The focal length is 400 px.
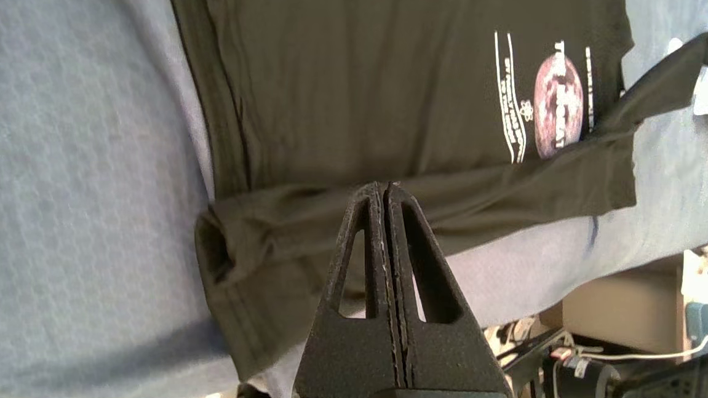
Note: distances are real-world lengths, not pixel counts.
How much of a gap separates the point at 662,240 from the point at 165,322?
94.5 centimetres

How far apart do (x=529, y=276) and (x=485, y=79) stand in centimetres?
23.8

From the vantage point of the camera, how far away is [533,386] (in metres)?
0.62

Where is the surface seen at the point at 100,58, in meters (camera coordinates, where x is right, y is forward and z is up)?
(-0.121, 0.189, 0.067)

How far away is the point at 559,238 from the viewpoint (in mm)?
500

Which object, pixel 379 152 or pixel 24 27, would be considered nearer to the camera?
pixel 24 27

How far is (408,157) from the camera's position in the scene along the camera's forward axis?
313 mm

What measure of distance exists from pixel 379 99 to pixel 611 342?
1.43 m

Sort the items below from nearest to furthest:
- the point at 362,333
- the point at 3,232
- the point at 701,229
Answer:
the point at 362,333 → the point at 3,232 → the point at 701,229

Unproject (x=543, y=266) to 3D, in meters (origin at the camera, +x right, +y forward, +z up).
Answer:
(0.230, 0.487, -0.082)

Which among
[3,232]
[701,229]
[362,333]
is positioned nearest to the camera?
[362,333]

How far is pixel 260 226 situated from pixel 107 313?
0.289 feet

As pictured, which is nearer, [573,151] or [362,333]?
[362,333]

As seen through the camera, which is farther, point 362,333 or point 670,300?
point 670,300

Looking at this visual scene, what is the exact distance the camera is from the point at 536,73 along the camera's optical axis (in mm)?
437

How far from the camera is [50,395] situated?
18.7cm

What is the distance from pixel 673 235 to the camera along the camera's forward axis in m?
0.85

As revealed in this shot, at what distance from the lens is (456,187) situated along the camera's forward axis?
0.34m

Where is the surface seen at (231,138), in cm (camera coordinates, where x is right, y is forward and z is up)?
(-6.6, 21.7, 3.3)

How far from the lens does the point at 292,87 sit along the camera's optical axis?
25.1cm

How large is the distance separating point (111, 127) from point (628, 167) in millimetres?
624

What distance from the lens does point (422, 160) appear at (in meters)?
0.32

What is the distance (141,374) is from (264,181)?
0.404ft
